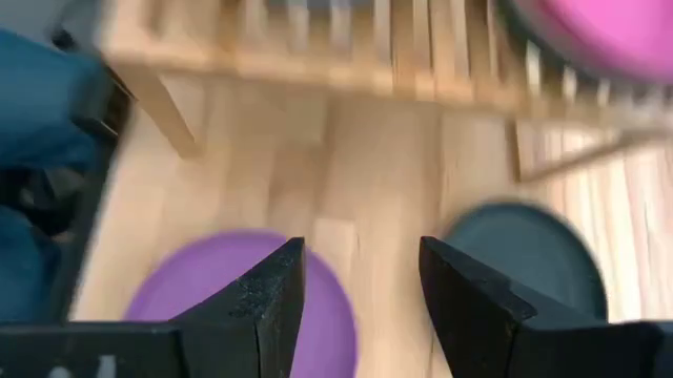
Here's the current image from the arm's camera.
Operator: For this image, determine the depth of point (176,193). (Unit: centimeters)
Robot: 33.2 cm
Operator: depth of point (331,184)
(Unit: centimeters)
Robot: 36.2 cm
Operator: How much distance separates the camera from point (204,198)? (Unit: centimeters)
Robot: 33.6 cm
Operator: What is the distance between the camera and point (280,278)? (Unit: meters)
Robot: 0.074 m
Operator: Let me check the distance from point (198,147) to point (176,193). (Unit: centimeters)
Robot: 5.1 cm
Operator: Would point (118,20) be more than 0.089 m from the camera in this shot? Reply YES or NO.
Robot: YES
